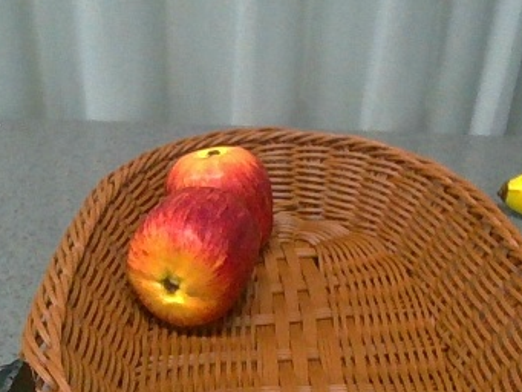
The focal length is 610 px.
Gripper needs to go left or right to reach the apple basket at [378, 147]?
right

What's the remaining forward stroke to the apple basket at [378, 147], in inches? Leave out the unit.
12.7

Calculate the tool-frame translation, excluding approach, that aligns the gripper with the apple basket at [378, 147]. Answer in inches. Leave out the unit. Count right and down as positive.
3.8, 3.4

